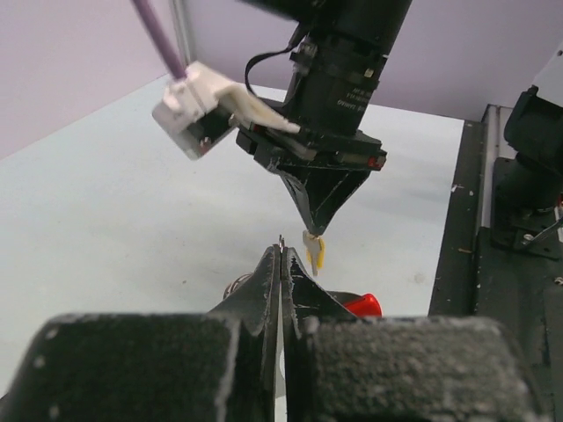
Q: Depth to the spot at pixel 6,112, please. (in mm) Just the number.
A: 561
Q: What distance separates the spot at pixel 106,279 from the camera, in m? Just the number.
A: 0.382
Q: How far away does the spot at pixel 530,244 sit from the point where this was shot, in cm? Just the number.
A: 39.1
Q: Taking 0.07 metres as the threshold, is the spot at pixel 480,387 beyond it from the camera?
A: No.
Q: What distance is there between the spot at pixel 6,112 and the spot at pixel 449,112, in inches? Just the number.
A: 32.4
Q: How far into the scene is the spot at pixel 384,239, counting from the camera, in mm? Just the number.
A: 420
